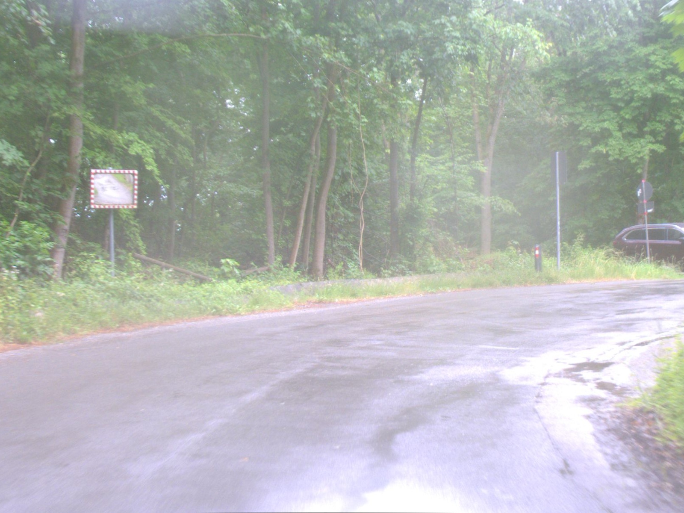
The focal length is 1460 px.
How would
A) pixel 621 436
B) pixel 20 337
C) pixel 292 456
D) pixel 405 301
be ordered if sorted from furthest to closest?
1. pixel 405 301
2. pixel 20 337
3. pixel 621 436
4. pixel 292 456

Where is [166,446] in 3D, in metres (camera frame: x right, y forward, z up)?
(-1.24, 10.27, -1.33)

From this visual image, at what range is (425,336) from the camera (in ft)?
68.0

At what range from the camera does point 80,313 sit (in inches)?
790

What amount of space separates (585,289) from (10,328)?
1729 centimetres

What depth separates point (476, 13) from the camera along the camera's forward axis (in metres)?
34.7

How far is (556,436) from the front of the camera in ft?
36.9

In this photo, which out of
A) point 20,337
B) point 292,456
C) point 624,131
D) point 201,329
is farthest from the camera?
point 624,131

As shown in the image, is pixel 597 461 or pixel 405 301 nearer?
pixel 597 461

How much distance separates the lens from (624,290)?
106ft

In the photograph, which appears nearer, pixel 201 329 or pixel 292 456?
pixel 292 456

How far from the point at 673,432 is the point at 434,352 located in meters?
8.29

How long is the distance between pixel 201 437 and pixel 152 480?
191cm

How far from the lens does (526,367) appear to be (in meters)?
17.2

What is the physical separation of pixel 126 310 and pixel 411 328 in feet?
14.2

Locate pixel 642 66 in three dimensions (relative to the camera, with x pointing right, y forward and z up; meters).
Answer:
(12.64, 61.72, 7.95)

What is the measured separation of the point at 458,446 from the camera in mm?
10610

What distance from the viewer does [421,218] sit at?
43424 millimetres

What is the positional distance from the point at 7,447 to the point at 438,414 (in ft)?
12.8

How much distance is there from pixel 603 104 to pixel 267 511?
187ft

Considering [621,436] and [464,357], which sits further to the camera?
[464,357]

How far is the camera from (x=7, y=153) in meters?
32.3

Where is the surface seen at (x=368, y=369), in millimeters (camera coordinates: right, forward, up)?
(296, 16575, -1266)
